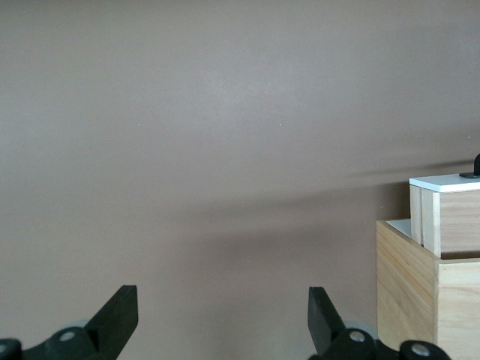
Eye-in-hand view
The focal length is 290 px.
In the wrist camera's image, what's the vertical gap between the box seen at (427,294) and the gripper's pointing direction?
Down by 4.4in.
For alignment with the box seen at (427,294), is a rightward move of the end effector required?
Yes.
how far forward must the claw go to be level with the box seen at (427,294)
8.9in.
